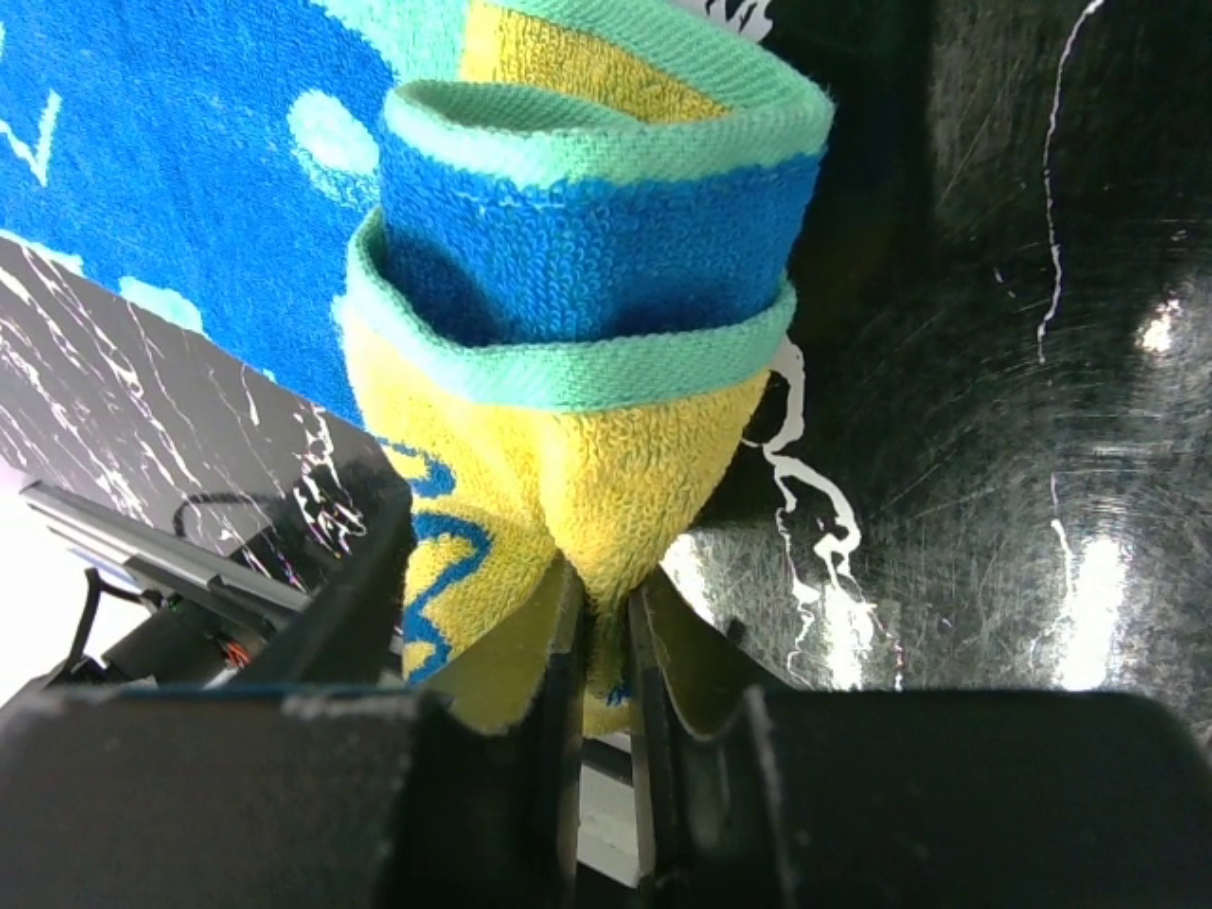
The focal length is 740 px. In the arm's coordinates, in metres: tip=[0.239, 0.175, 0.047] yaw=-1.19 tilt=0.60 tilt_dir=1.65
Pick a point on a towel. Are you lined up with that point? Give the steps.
Towel: pixel (565, 307)
Spot straight below the gripper: (693, 458)
Error right in the image: about 0.007 m, ignoring height (the point only appears left of the landing spot because of the viewpoint)
Error up in the image: about 0.066 m
Image right, in the arm's axes = (cos(yaw), sin(yaw)) = (cos(-1.19), sin(-1.19)) = (0.372, -0.928)
Image up, in the arm's axes = (-sin(yaw), cos(yaw)) = (0.928, 0.372)
Move = error right * image right + error up * image up = 0.007 * (0.372, -0.928) + 0.066 * (0.928, 0.372) = (0.064, 0.018) m
Target = tip + move = (0.239, 0.175) + (0.064, 0.018) = (0.303, 0.193) m
Length of the move = sqrt(0.064^2 + 0.018^2) = 0.066 m
Lined up (within 0.02 m)? 0.066 >= 0.02, so no
